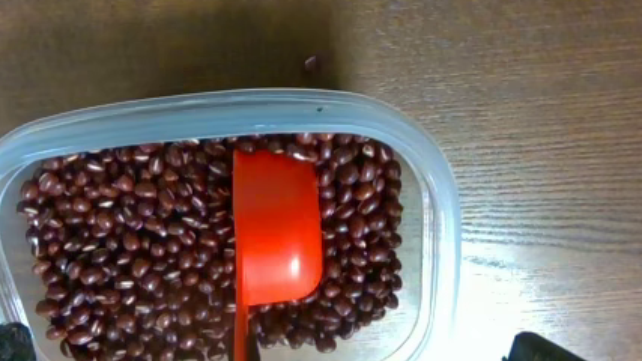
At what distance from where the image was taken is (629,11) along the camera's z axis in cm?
21.1

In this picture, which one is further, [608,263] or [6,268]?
[608,263]

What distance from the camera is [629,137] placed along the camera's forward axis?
0.761 feet

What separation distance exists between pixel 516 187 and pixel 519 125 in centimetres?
3.0

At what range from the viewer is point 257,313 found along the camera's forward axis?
0.190 metres

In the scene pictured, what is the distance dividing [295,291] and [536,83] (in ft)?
0.454

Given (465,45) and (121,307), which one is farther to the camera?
(465,45)

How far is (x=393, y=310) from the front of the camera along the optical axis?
0.194 meters

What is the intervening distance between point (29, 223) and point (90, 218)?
0.071 ft

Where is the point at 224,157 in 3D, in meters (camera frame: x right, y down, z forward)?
(-0.034, -0.008, 0.169)

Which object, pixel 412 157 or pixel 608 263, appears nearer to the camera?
pixel 412 157

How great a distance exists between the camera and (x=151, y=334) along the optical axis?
18.3cm

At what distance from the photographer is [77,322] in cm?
17.5

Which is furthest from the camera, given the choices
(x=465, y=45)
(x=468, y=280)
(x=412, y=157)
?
(x=468, y=280)

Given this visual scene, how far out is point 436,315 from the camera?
0.172m

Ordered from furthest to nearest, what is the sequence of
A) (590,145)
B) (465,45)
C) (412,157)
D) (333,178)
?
(590,145)
(465,45)
(333,178)
(412,157)

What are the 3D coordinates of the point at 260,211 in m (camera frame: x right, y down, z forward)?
(-0.020, 0.010, 0.159)

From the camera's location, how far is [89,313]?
176mm

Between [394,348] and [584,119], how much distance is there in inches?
5.22

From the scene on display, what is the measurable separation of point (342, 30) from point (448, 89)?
0.174 feet

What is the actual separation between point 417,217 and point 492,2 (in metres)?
0.101

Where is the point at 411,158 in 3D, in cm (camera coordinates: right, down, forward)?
(2.6, -0.7, 14.8)

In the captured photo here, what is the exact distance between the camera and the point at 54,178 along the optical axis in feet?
0.531
